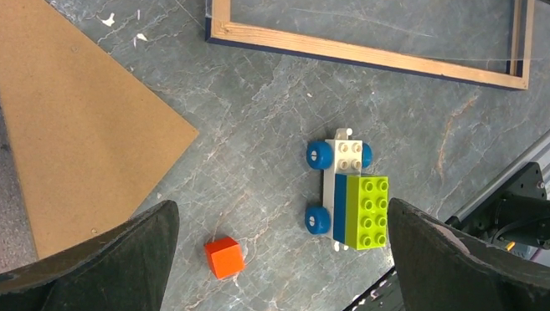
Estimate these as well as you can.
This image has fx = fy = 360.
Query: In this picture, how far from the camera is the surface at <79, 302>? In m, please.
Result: 0.078
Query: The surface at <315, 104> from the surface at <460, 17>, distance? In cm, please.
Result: 24.0
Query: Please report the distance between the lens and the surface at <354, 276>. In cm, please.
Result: 39.3
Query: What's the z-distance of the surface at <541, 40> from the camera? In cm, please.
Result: 51.8
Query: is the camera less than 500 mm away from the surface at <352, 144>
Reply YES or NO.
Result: YES
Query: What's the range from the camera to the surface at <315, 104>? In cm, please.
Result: 36.1
